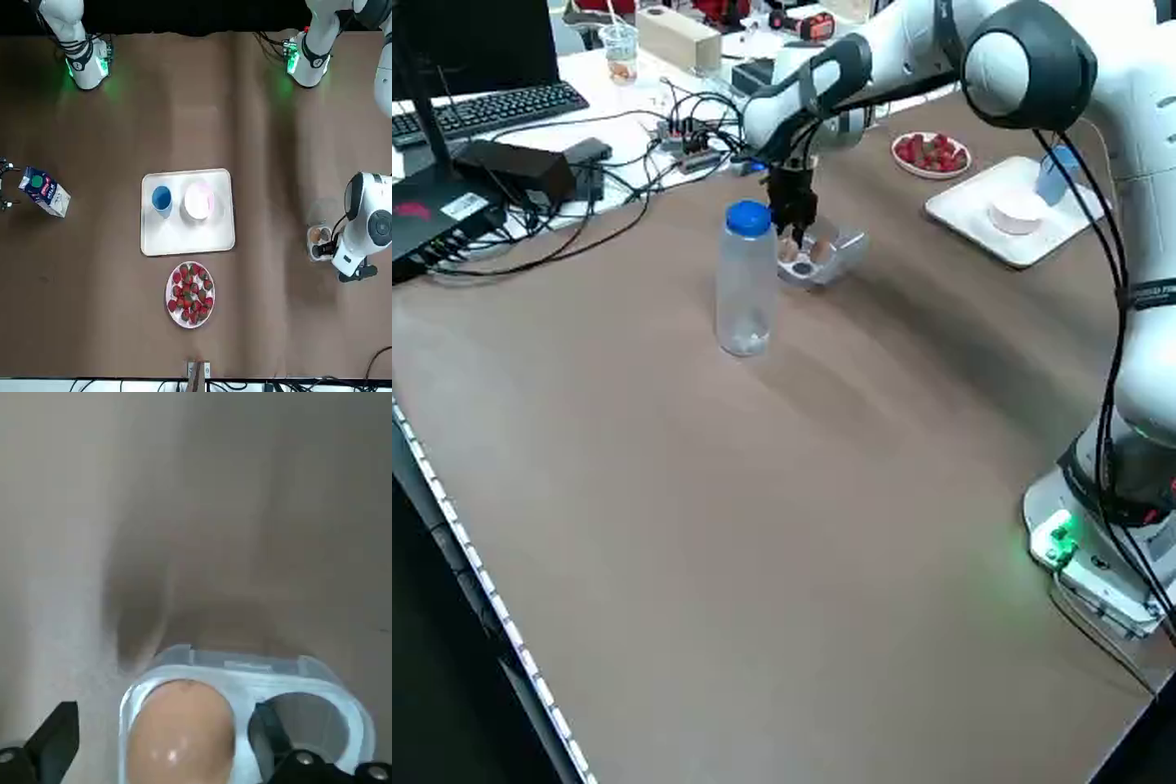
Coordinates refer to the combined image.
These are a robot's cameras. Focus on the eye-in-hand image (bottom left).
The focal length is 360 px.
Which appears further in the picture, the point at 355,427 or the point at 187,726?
the point at 355,427

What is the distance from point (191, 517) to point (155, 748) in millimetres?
99

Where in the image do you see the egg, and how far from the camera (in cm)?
(177, 750), 12.2 cm

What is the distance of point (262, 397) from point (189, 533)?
0.065 metres

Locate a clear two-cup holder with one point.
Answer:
[325,709]

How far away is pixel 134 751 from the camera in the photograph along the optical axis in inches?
4.99

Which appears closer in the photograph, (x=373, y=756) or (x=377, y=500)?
(x=377, y=500)

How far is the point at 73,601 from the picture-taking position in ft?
0.586

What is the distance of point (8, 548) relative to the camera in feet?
0.580

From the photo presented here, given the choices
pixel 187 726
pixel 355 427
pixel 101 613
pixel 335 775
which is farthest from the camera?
pixel 101 613

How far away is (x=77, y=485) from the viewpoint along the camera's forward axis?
168 mm

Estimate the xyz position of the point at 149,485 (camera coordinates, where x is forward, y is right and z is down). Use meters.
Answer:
(0.165, -0.021, -0.047)

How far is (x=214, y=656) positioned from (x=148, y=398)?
118 millimetres

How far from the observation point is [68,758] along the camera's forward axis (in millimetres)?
132

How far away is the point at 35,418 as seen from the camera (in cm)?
16.5

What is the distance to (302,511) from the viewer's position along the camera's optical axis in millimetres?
162

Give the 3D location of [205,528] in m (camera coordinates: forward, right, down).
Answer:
(0.167, 0.004, -0.027)

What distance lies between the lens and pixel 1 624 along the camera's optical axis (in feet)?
0.605

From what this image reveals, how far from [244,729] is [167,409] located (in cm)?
14.2
